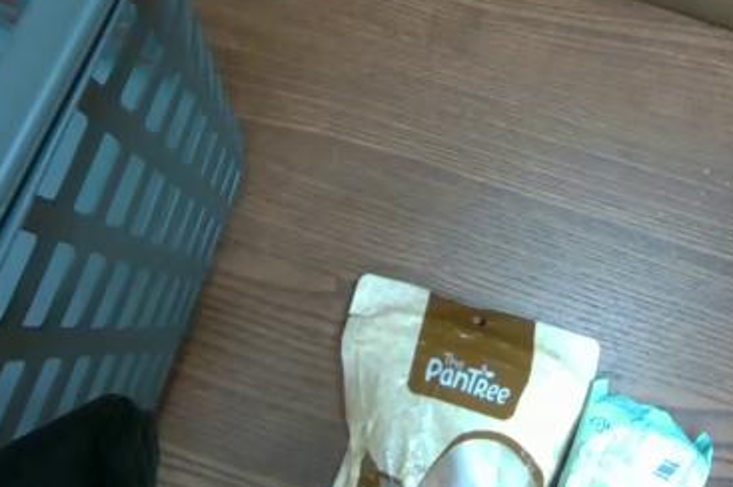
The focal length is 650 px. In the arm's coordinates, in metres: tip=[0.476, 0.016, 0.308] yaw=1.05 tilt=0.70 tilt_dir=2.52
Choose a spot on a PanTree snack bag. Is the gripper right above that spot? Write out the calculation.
PanTree snack bag: at (468, 376)
Spot straight below the gripper: (413, 383)
Offset right in the image ≈ 0.031 m
Offset up in the image ≈ 0.005 m
Image right, in the arm's axes = (cos(yaw), sin(yaw)) = (cos(1.05), sin(1.05)) = (0.498, 0.867)
Image up, in the arm's axes = (-sin(yaw), cos(yaw)) = (-0.867, 0.498)
Move = offset right × image right + offset up × image up = 0.031 × (0.498, 0.867) + 0.005 × (-0.867, 0.498) = (0.011, 0.029) m
New position = tip + move = (0.476, 0.016) + (0.011, 0.029) = (0.487, 0.045) m
Length of the move = √(0.011² + 0.029²) = 0.031 m
Lined up (within 0.02 m)? 0.031 ≥ 0.02, so no
